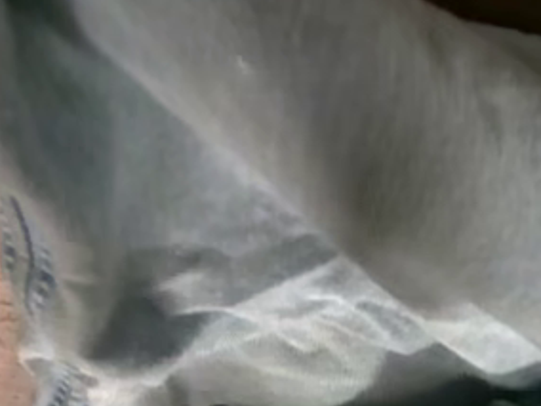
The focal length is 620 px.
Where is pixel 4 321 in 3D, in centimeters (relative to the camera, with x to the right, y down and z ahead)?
(-5.6, 2.6, 14.3)

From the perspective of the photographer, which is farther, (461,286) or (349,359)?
(349,359)

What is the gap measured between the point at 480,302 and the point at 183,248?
1.92 inches

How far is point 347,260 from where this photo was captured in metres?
0.102

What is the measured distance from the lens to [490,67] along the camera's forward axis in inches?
3.19

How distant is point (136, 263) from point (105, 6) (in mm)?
42

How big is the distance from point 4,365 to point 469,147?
119 millimetres

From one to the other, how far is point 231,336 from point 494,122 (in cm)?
6.0

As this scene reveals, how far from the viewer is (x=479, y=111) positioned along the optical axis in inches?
3.21

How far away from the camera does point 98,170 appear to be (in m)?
0.098

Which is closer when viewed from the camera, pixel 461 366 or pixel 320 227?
pixel 320 227

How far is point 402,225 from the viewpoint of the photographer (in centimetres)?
8.8

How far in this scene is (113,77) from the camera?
9.2cm

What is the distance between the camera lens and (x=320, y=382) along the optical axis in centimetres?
12.2

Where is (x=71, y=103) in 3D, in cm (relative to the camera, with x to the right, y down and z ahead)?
(-2.8, -1.4, 9.4)

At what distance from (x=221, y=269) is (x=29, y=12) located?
47mm

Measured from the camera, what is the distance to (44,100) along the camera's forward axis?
0.092 metres

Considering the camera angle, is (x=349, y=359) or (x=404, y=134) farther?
(x=349, y=359)

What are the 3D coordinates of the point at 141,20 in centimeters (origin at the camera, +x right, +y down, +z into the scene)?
(-1.6, -2.3, 8.2)

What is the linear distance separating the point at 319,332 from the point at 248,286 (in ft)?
0.059

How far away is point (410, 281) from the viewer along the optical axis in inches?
3.65
